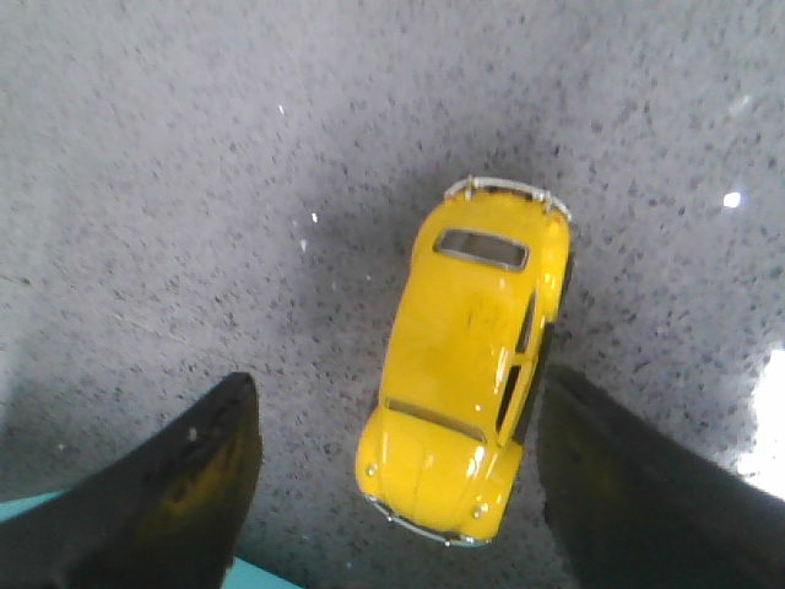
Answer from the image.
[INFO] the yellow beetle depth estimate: 17.2 centimetres
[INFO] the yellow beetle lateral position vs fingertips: Right 1.4 centimetres
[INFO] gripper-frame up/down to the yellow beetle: Down 3.6 centimetres
